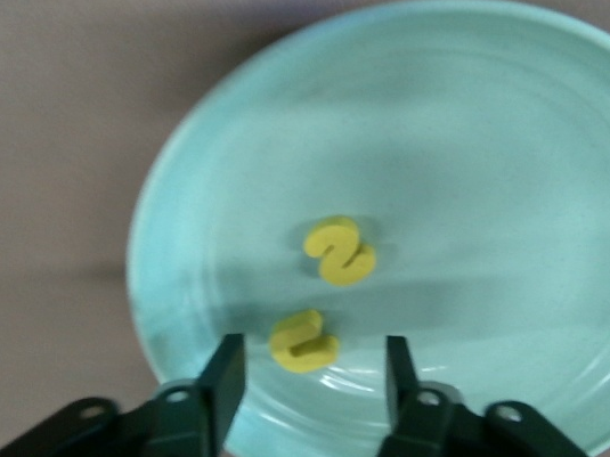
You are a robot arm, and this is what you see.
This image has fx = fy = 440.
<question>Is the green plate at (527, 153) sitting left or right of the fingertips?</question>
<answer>right</answer>
